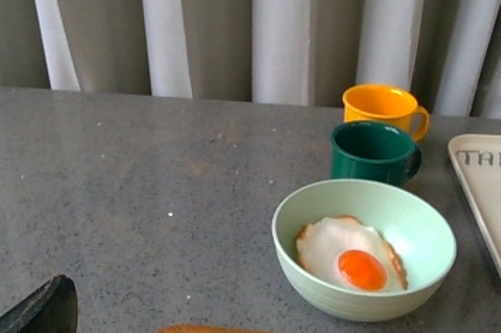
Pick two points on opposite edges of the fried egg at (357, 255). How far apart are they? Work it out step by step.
True size ≈ 8.4 cm
Edge pixels: (297, 235), (403, 270)
Apparent size = √((403 - 297)² + (270 - 235)²) = 112 px
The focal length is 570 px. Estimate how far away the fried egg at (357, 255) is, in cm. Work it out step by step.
Depth = focal length × true size / apparent size = 570 × 8.4 / 112 = 42.8 cm
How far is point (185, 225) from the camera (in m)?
0.49
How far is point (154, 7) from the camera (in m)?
0.65
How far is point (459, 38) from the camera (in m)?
0.63
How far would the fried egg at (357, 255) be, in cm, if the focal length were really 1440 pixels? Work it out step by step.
Depth = focal length × true size / apparent size = 1440 × 8.4 / 112 = 108.0 cm
